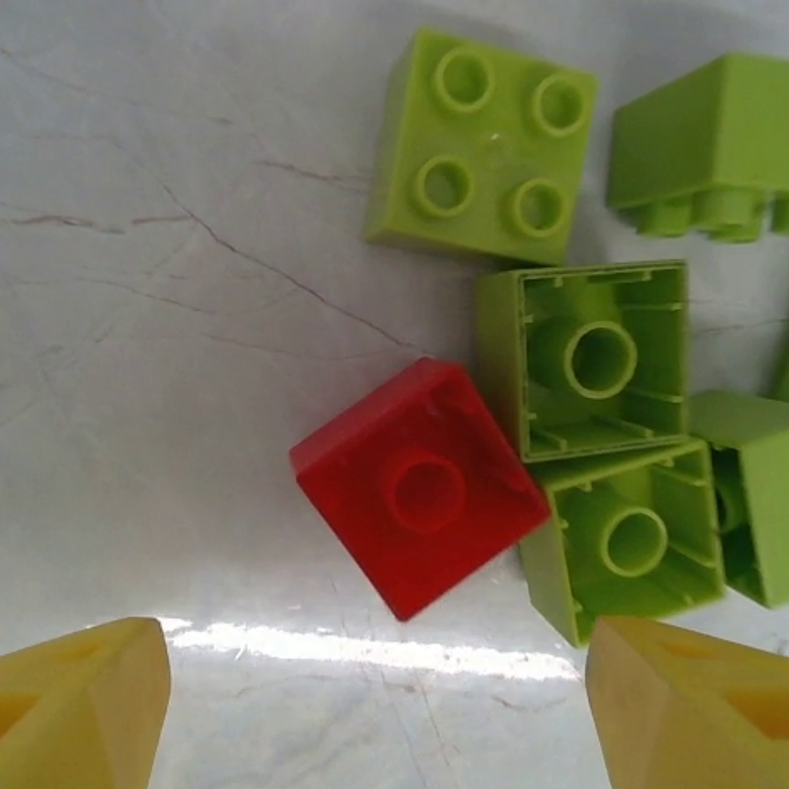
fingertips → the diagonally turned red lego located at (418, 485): 1 in
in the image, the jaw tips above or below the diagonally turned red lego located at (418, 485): below
